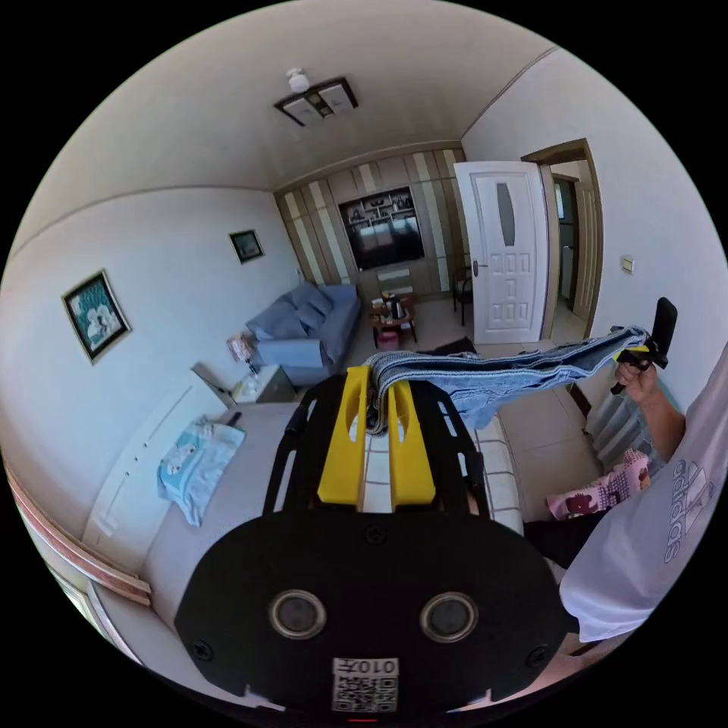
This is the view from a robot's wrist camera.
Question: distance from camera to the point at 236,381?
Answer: 2.25 metres

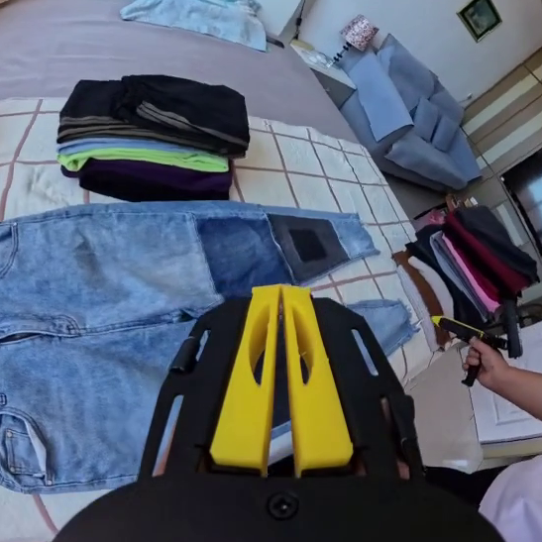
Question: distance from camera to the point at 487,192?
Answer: 3.23 metres

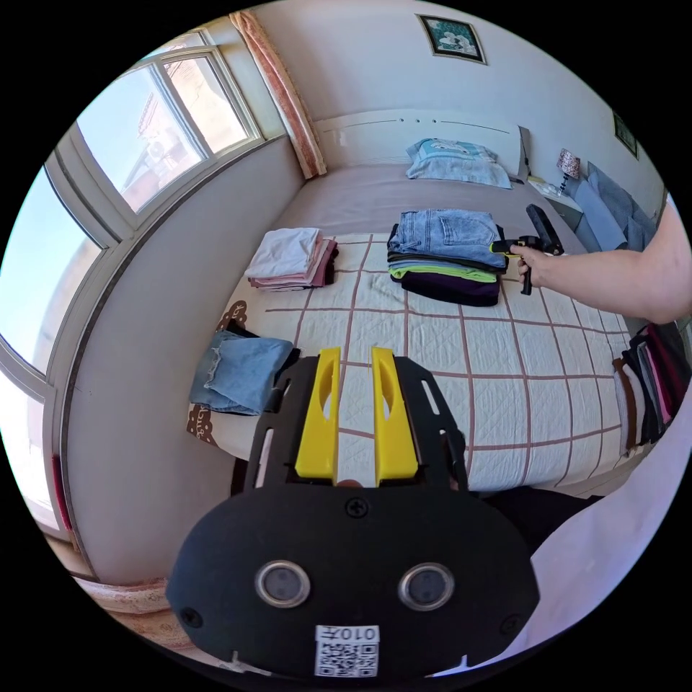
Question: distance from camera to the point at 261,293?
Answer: 0.88 metres

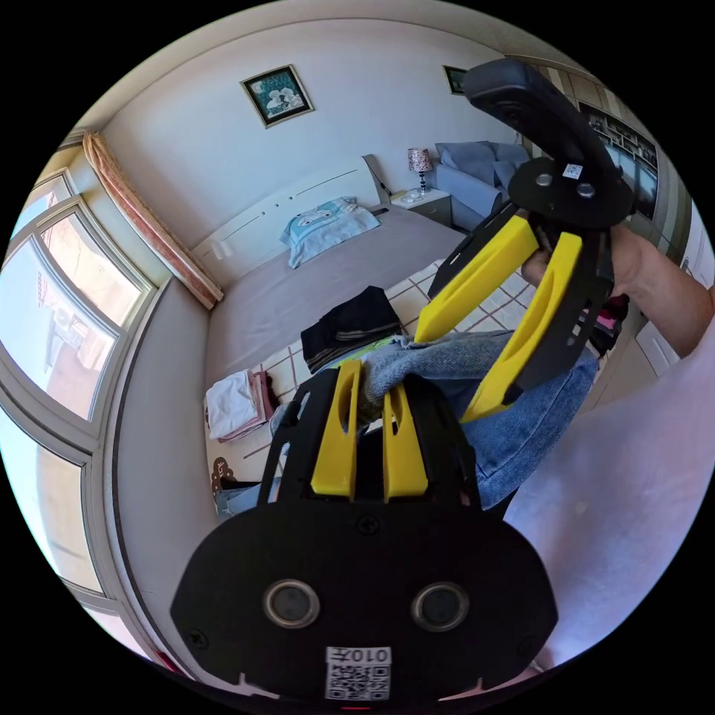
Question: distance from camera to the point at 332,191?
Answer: 1.71 metres

